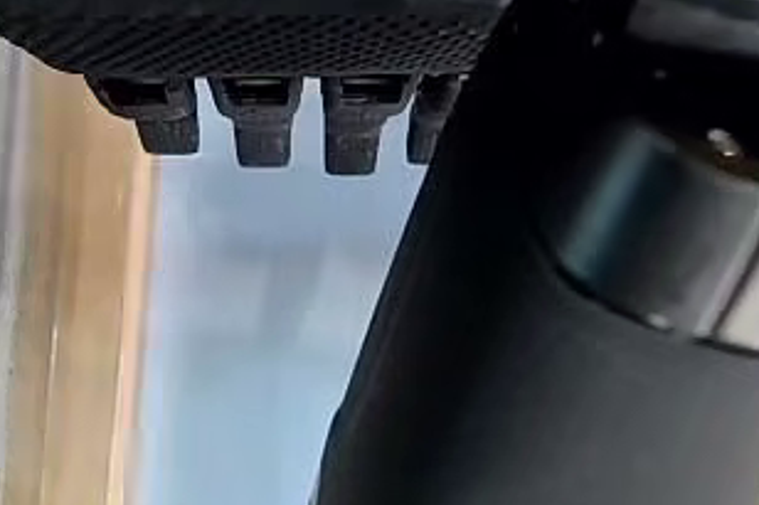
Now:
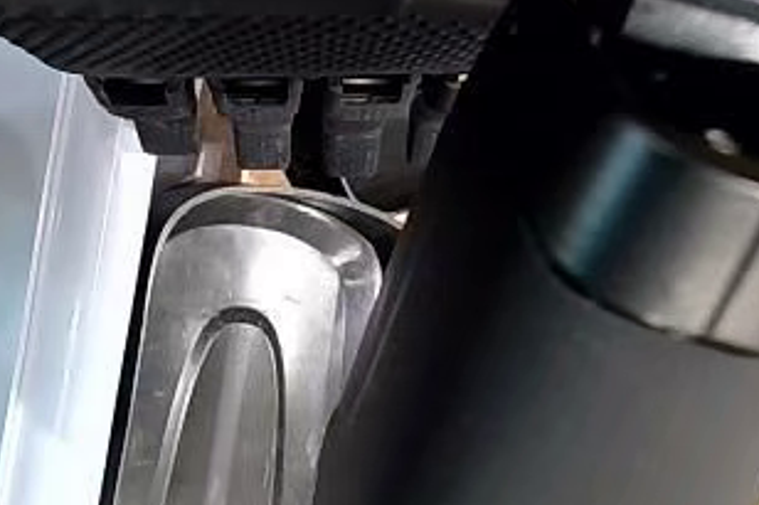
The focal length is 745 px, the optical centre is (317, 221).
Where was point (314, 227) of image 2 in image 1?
hidden
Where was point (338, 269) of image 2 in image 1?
hidden
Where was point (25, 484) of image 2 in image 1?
out of view
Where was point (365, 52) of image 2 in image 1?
on the gripper
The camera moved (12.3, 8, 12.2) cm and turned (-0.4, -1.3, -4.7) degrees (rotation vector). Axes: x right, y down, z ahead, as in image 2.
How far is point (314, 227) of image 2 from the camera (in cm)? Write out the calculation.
In image 1: hidden, so can't triangulate
Depth ~ 31.6 cm
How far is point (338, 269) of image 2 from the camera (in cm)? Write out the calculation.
In image 1: hidden, so can't triangulate
Depth ~ 32.9 cm
